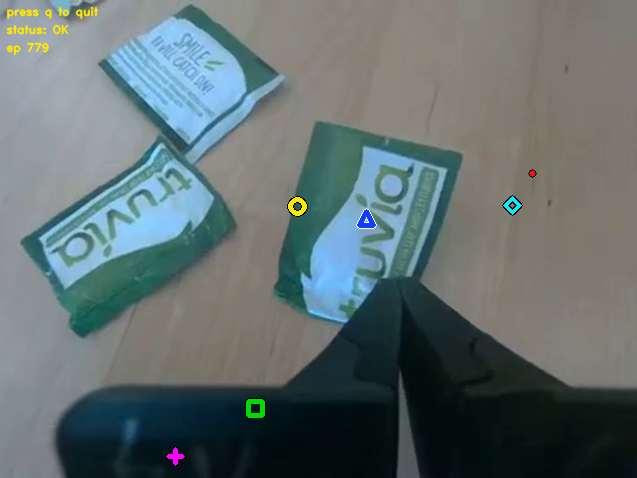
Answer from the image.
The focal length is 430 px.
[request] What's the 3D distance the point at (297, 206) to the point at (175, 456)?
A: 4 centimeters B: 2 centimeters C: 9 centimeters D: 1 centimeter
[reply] C: 9 centimeters
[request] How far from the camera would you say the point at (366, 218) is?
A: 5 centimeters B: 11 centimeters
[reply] B: 11 centimeters
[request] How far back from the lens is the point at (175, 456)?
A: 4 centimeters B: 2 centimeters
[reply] A: 4 centimeters
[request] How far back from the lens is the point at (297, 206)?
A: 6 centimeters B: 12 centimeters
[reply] B: 12 centimeters
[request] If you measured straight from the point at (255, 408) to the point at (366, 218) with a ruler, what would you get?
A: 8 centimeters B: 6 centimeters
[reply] A: 8 centimeters
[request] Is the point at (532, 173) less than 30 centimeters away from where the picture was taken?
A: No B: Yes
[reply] B: Yes
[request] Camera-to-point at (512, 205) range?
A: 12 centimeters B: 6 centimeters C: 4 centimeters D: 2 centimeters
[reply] A: 12 centimeters
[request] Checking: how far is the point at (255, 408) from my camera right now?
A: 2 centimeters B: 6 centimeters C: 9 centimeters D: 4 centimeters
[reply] D: 4 centimeters
